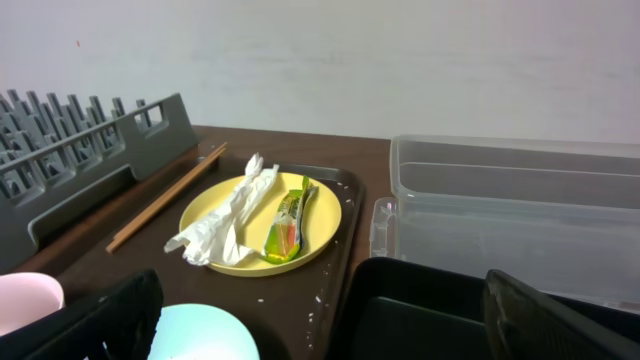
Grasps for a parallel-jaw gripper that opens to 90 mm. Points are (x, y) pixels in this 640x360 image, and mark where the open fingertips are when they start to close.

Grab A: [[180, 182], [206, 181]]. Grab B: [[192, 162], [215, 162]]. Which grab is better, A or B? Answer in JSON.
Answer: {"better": "A", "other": "finger_hits_object"}

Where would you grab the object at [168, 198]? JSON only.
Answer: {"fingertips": [[180, 175], [216, 179]]}

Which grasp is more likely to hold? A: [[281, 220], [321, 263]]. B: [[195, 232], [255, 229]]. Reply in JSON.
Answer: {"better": "B", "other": "finger_hits_object"}

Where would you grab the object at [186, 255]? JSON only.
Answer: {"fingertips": [[270, 223], [340, 244]]}

